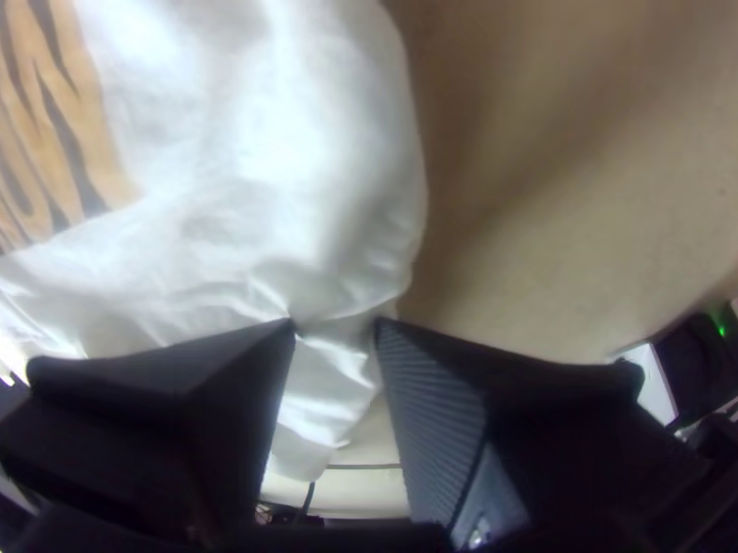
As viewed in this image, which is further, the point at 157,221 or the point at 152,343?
the point at 152,343

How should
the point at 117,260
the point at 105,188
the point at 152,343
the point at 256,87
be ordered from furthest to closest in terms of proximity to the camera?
the point at 152,343 > the point at 117,260 > the point at 105,188 > the point at 256,87

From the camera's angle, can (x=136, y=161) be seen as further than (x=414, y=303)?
No

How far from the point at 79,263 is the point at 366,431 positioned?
0.629ft

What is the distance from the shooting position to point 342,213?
88 mm

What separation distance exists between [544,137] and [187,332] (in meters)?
0.15

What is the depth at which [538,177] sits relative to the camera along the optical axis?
91 mm

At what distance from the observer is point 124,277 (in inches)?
4.91

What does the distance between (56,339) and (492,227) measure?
258mm

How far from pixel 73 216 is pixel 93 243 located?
0.058ft

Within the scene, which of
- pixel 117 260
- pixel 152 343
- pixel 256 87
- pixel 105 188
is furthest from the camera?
pixel 152 343

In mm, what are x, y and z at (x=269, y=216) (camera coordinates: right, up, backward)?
(-28, 17, -96)

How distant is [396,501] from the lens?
0.39 meters

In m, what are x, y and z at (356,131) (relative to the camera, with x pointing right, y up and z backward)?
(-0.002, 0.032, -0.073)

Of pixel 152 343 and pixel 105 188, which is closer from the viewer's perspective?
pixel 105 188

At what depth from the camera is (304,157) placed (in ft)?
0.26

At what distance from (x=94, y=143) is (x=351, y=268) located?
0.10m

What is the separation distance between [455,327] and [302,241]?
7.2cm

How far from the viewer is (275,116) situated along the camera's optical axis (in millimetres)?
73

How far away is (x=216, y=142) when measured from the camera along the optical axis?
0.264ft

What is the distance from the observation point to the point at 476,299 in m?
0.12

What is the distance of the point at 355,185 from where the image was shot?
8.2 cm

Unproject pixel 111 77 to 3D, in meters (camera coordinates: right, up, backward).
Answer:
(-0.075, 0.057, -0.070)
